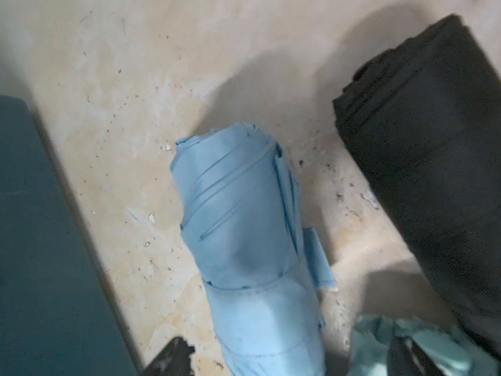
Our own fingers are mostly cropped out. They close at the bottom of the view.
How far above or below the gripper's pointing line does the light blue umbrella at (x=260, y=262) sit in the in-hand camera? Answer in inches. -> Up 0.3 inches
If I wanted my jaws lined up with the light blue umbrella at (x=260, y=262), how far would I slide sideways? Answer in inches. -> Left 0.3 inches
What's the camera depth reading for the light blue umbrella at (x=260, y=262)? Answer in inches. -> About 4.8 inches
